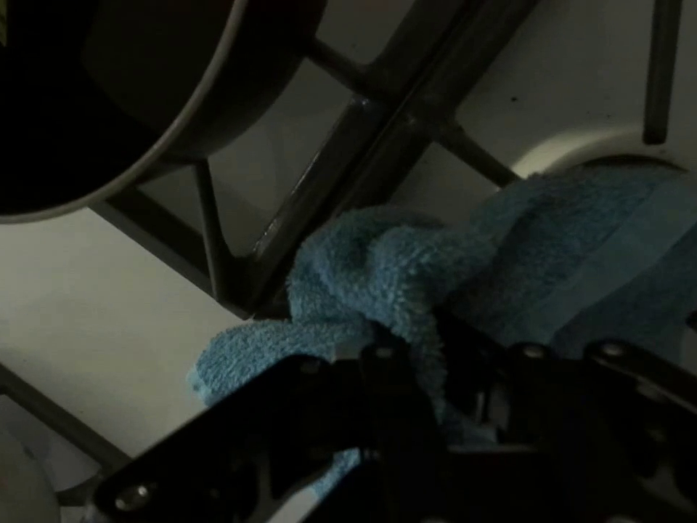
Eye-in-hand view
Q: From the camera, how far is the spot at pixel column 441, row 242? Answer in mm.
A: 145mm
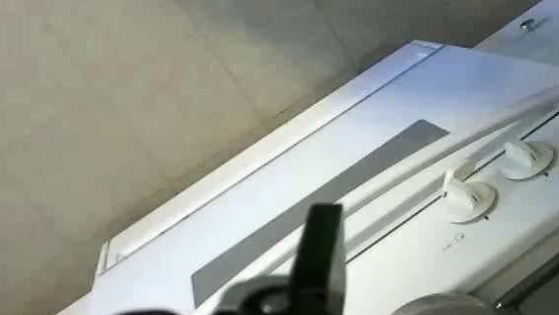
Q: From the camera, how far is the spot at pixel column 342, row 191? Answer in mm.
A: 995mm
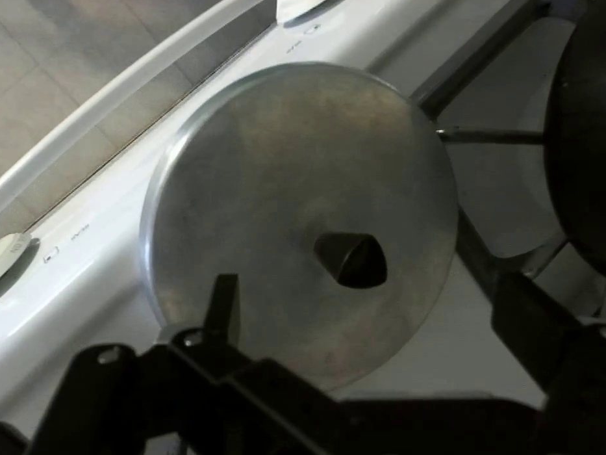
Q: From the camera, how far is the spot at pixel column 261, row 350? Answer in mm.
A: 209mm
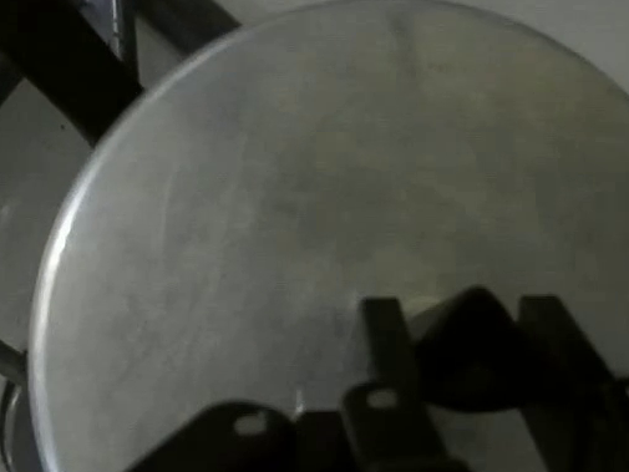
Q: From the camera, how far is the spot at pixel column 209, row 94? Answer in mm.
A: 175mm
